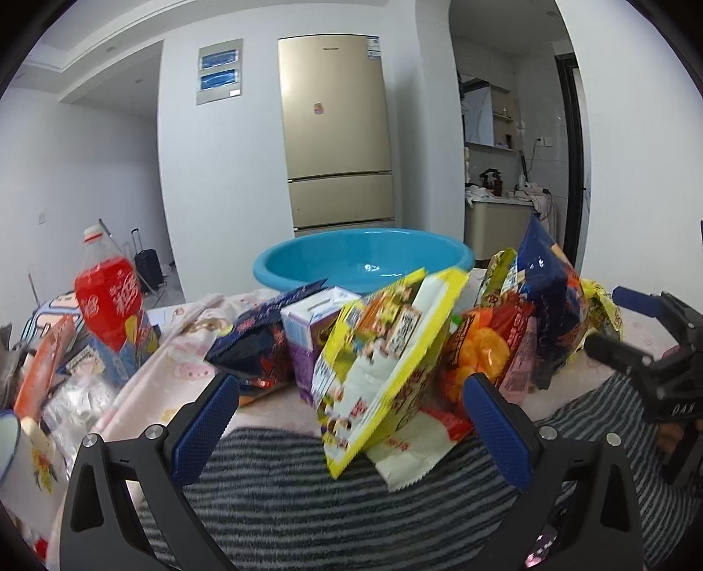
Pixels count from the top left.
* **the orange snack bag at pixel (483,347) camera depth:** 172 millimeters
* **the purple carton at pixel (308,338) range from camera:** 196 millimeters
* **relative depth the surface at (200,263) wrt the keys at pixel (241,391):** not in frame
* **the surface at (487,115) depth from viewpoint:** 1605 millimeters
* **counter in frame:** yes
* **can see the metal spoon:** no
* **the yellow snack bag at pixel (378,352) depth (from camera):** 148 millimeters
